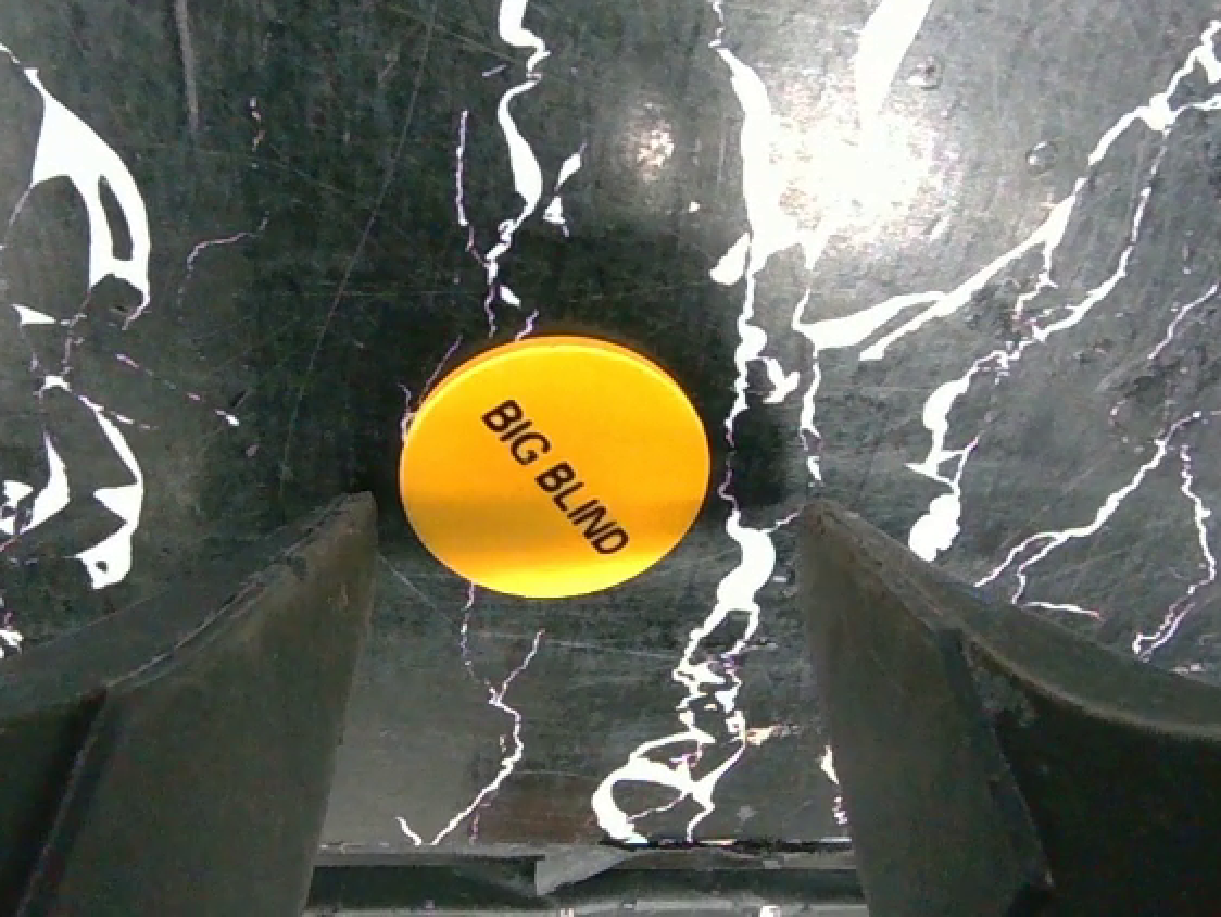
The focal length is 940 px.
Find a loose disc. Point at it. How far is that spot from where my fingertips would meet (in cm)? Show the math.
Where the fingertips would meet: at (580, 516), depth ≈ 14.9 cm
Loose disc: at (555, 463), depth ≈ 14.2 cm
Ahead = object depth - fingertip depth = 14.2 - 14.9 = -0.7 cm
Right of the fingertips ≈ -0.4 cm
Down from the fingertips ≈ -0.9 cm
Distance = sqrt(ahead^2 + right^2 + down^2) = sqrt((-0.7)^2 + (-0.4)^2 + (-0.9)^2) = 1.2 cm
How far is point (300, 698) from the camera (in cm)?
11.3
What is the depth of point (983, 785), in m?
0.077
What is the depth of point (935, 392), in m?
0.150
